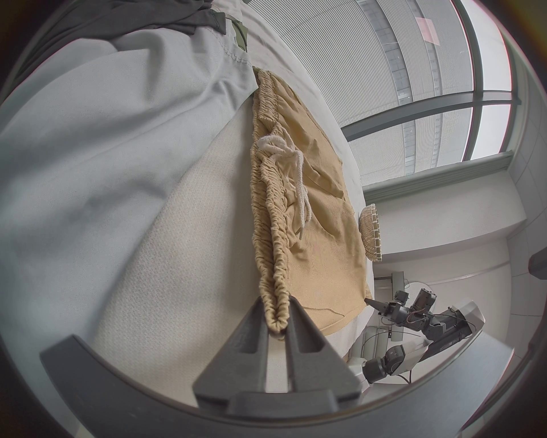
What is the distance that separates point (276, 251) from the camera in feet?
0.31

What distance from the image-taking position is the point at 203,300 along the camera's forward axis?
85mm

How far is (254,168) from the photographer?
12.1cm

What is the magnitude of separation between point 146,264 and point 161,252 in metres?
0.01

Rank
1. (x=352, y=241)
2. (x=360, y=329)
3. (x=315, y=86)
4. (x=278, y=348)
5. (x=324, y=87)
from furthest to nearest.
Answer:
(x=324, y=87) > (x=315, y=86) > (x=360, y=329) > (x=352, y=241) > (x=278, y=348)

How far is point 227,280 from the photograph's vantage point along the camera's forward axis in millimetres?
103

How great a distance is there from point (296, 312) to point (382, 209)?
7.421 ft

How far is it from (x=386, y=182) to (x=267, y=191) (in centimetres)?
202.9

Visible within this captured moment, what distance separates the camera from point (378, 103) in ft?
2.97

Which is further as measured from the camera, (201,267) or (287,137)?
(287,137)

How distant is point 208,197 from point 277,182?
2.26 inches

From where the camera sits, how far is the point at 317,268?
0.630ft

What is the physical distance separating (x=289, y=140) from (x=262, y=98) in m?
0.08

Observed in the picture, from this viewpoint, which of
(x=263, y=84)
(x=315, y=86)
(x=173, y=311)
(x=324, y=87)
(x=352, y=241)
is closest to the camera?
(x=173, y=311)

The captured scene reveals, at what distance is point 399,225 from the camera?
1560 millimetres

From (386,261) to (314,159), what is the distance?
8.149ft

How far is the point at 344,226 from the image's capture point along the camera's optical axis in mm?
290

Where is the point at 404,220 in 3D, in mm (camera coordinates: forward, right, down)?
(1530, 1716, 12)

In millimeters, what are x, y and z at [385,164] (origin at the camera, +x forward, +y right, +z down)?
(1382, 1290, -625)

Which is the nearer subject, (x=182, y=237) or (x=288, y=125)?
(x=182, y=237)

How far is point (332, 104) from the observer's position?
1.02 meters

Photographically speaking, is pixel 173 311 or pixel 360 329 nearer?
pixel 173 311

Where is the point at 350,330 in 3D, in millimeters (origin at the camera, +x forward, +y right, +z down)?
(335, 227, 325)
